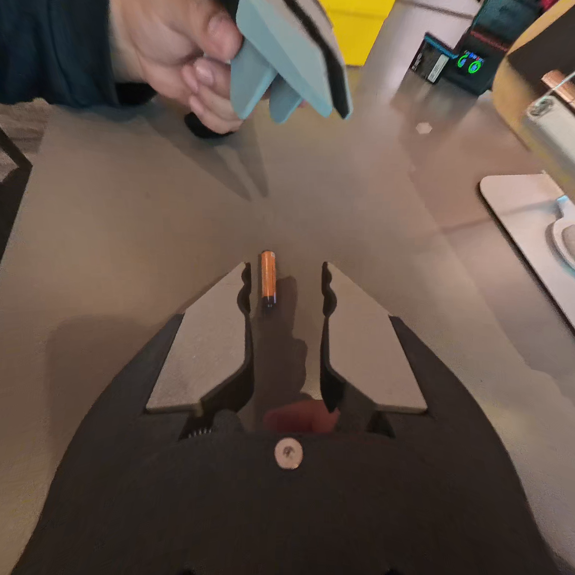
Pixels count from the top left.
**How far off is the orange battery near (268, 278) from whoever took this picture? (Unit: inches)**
6.8

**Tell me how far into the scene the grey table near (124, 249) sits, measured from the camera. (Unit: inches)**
6.7

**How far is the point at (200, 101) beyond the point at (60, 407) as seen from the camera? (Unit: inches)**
2.7

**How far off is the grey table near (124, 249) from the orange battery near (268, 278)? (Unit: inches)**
4.1

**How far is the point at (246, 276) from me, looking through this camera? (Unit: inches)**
4.8

